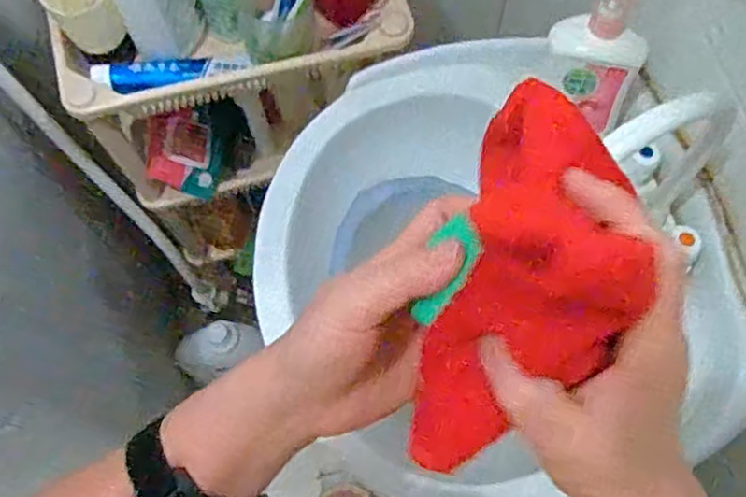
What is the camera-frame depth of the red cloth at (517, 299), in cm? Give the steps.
Opposite edges: (585, 118), (419, 467)
Physical span across the view ≈ 14.5 cm
Span in pixels = √((585 - 419)² + (467 - 118)²) = 386 px
Focal length ≈ 680 px
Depth = focal length · physical span / span in pixels = 680 · 14.5 / 386 = 25.5 cm
